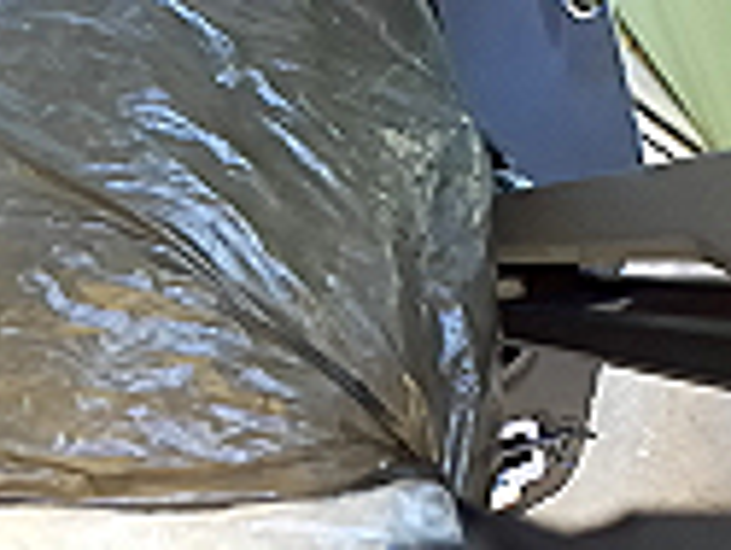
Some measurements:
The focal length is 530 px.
the spot at pixel (722, 67) behind the spot at pixel (488, 43) (depth): 22.1 inches
nearest pick (the spot at pixel (581, 225), the spot at pixel (464, 26)): The spot at pixel (581, 225)
true distance the spot at pixel (722, 67) to the spot at pixel (681, 73): 3.6 inches
the spot at pixel (464, 26) to the spot at pixel (488, 43) dist: 1.1 inches
depth gap the spot at pixel (681, 73) vs the spot at pixel (552, 394): 21.7 inches
range to the spot at pixel (535, 377): 20.5 inches
the spot at pixel (552, 394) ↔ the spot at pixel (581, 225) distance: 14.8 inches
